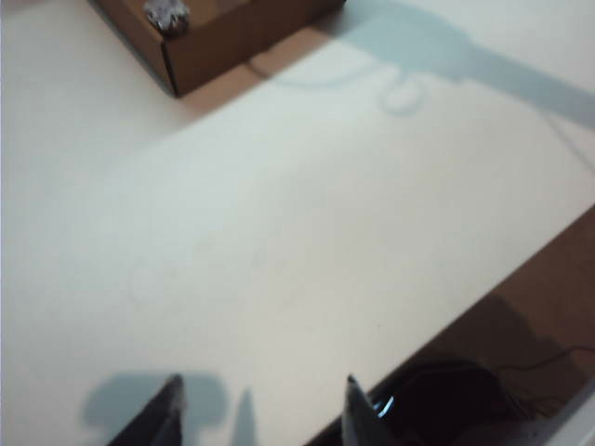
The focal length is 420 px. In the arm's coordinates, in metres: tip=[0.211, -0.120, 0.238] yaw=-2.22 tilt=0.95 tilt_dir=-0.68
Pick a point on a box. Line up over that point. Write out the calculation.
Box: pixel (228, 32)
Spot straight below the gripper: (273, 415)
Offset right in the picture ~ -0.053 m
Offset up in the picture ~ 0.292 m
Picture right, in the arm's axes = (cos(yaw), sin(yaw)) = (cos(-2.22), sin(-2.22)) = (-0.605, -0.797)
Picture up, in the arm's axes = (-sin(yaw), cos(yaw)) = (0.797, -0.605)
Move = offset right * picture right + offset up * picture up = -0.053 * (-0.605, -0.797) + 0.292 * (0.797, -0.605) = (0.265, -0.134) m
Target = tip + move = (0.211, -0.120) + (0.265, -0.134) = (0.476, -0.254) m
Length of the move = sqrt(0.265**2 + (-0.134)**2) = 0.297 m
Lined up already (within 0.02 m)? 0.297 >= 0.02, so no
